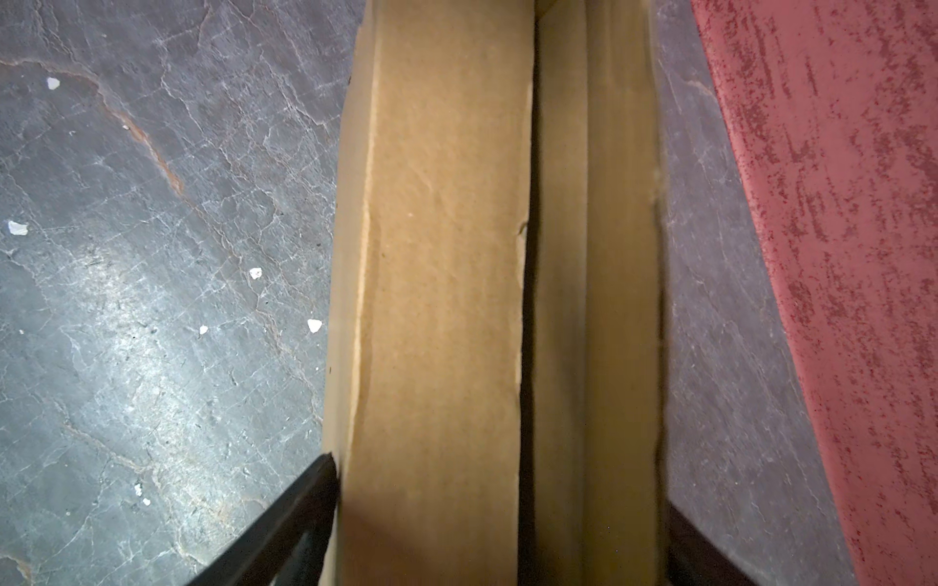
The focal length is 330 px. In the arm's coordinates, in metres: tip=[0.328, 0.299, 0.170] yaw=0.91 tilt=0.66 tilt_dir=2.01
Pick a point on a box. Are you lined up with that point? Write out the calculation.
Box: at (441, 254)
Going straight down, the gripper lands at: (393, 385)
Offset right in the image: about -0.012 m, ignoring height (the point only appears right of the landing spot because of the viewpoint)
Offset up in the image: about 0.056 m
Image right, in the arm's axes = (cos(yaw), sin(yaw)) = (cos(0.91), sin(0.91)) = (0.614, 0.790)
Image up, in the arm's axes = (-sin(yaw), cos(yaw)) = (-0.790, 0.614)
Move = offset right * image right + offset up * image up = -0.012 * (0.614, 0.790) + 0.056 * (-0.790, 0.614) = (-0.052, 0.025) m
Goal = tip + move = (0.328, 0.299) + (-0.052, 0.025) = (0.276, 0.324) m
Distance to move = sqrt((-0.052)^2 + 0.025^2) = 0.058 m
Lined up (within 0.02 m)? 0.058 >= 0.02, so no
